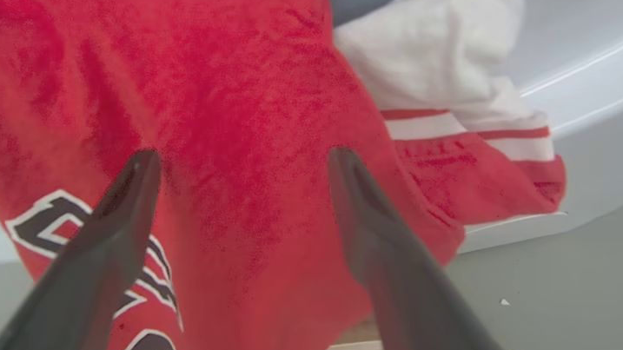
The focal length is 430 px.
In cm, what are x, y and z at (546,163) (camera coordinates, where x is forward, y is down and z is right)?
(14.8, -0.4, 7.5)

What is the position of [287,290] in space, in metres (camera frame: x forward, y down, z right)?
(0.148, 0.039, -0.009)

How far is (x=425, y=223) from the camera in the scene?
13.7cm

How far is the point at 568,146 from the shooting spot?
18.7cm

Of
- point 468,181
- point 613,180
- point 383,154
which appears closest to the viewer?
point 383,154

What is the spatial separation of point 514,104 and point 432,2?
0.051 meters

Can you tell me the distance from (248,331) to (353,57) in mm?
105

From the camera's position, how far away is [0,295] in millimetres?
225

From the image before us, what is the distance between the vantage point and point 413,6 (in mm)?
106

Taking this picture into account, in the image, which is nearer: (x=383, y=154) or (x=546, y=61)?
(x=383, y=154)

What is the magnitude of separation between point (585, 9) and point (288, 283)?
0.130 metres

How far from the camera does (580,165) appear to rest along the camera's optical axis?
215 millimetres

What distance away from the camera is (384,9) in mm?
110

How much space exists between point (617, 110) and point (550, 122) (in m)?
0.022

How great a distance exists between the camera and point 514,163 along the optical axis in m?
0.149

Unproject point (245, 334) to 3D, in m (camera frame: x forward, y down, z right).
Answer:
(0.161, 0.059, -0.025)

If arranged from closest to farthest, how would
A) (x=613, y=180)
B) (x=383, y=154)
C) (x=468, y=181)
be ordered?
(x=383, y=154) → (x=468, y=181) → (x=613, y=180)

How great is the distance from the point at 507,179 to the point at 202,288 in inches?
4.13

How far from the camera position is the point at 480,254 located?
44.8 centimetres

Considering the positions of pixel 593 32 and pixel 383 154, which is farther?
pixel 593 32

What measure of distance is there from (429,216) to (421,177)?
0.015 meters

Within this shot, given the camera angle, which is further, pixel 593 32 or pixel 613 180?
pixel 613 180

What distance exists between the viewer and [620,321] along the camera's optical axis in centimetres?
43.1
